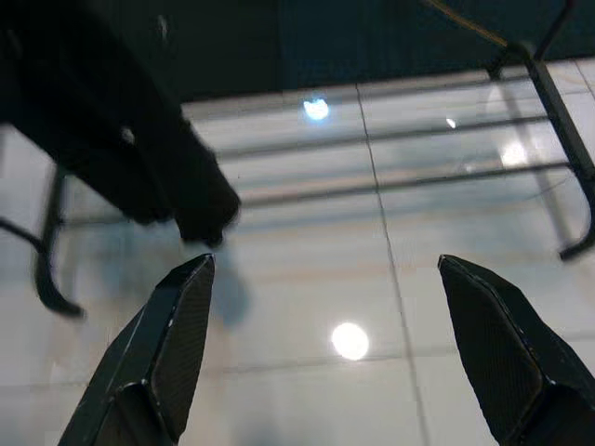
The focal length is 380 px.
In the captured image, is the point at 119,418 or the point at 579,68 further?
the point at 579,68

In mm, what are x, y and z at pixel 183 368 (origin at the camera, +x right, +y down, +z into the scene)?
(-25, 34, 82)

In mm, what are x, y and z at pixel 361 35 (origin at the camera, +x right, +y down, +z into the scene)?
(161, -460, 955)

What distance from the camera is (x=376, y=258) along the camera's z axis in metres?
0.719

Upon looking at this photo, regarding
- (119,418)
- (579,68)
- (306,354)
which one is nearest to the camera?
(119,418)

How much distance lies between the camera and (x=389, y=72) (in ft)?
2.946

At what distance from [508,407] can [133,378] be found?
0.244ft

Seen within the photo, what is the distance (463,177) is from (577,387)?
2.499 ft

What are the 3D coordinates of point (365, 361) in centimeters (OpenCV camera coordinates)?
(11.0, 23.8, 60.7)

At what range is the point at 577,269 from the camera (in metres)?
0.662

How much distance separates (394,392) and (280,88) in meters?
0.698

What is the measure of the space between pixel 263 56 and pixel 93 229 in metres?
0.579

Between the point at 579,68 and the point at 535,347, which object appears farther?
the point at 579,68

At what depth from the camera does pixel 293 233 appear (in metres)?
0.757

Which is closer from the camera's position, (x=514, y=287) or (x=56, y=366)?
(x=514, y=287)

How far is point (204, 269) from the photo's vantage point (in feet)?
0.338

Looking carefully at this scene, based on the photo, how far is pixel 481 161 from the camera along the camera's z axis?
0.793 m

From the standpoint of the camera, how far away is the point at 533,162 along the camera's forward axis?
78.8 centimetres

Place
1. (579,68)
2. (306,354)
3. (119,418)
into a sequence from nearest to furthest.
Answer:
(119,418) → (306,354) → (579,68)

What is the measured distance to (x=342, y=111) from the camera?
862 mm

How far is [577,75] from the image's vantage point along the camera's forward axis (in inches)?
33.82

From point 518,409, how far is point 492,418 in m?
0.011

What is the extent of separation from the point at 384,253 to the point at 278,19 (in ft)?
2.300
